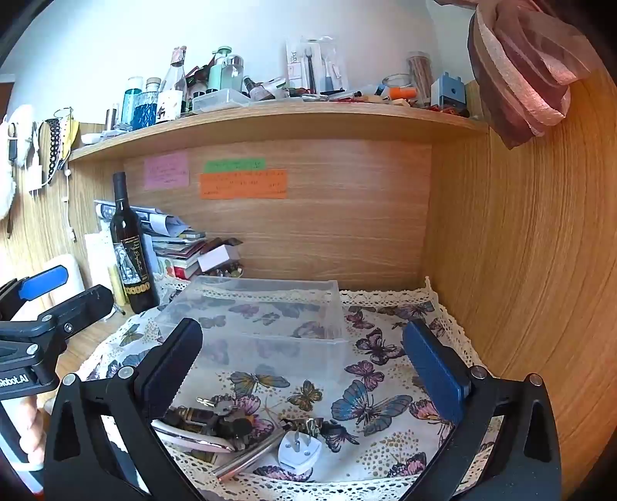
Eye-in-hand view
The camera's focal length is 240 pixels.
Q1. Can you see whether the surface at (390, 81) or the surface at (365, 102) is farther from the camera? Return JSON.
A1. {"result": "surface at (390, 81)"}

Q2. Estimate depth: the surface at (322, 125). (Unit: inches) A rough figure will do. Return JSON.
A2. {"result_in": 13}

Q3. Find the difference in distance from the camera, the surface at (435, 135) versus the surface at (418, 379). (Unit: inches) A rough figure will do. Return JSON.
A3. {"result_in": 2}

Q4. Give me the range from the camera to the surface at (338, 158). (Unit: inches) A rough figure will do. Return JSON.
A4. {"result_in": 18}

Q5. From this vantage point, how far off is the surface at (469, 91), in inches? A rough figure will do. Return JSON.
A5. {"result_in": 9}

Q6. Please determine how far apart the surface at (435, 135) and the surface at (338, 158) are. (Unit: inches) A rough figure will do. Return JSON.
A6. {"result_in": 8}

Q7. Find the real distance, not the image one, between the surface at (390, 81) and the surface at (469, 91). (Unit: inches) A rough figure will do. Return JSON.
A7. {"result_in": 5}

